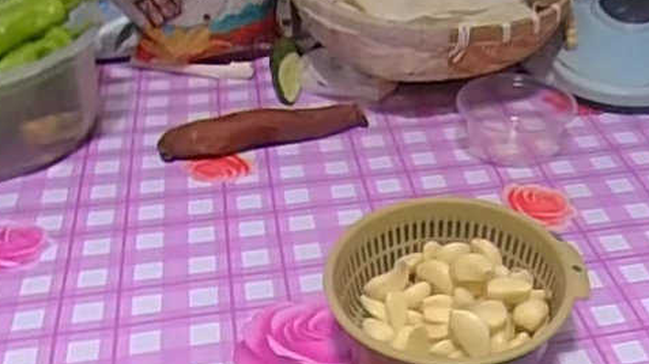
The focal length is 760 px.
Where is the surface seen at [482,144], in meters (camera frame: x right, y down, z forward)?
(0.151, -0.036, 0.723)

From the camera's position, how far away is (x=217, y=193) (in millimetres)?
678

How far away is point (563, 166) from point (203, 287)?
0.344 meters

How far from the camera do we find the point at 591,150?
717mm

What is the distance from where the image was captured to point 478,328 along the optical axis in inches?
17.80

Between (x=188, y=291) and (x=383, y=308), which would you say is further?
(x=188, y=291)

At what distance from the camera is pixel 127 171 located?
719mm

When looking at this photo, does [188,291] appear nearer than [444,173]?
Yes

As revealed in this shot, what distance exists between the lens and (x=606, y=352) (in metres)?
0.499

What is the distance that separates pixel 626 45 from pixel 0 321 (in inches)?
25.51

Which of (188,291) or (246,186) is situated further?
(246,186)

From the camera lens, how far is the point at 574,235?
0.613 metres

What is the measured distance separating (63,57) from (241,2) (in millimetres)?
220

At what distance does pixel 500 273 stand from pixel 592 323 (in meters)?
0.088

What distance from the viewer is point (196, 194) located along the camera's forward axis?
2.227ft

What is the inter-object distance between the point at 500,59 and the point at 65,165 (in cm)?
41.5

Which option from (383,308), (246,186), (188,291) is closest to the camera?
(383,308)

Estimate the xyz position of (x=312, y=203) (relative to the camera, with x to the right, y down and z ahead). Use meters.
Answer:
(-0.009, 0.019, 0.661)

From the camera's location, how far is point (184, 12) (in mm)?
815

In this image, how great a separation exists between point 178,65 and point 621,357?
57.5 cm

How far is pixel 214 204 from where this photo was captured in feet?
2.178

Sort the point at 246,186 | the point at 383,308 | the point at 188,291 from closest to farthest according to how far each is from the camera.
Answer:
the point at 383,308 < the point at 188,291 < the point at 246,186

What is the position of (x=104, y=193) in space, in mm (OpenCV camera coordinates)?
(-187, 12, 692)
